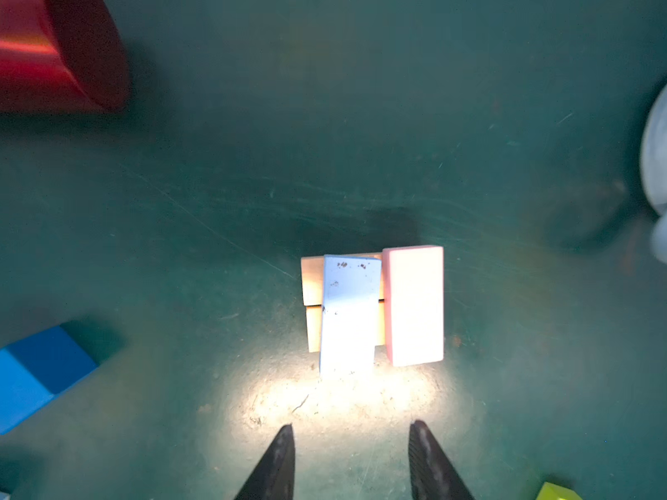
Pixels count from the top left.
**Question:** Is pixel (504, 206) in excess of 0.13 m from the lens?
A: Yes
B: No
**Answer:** A

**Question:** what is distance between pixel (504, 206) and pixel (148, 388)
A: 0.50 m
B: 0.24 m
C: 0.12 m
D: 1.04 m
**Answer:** B

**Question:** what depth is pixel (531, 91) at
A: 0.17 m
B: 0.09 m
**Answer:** A

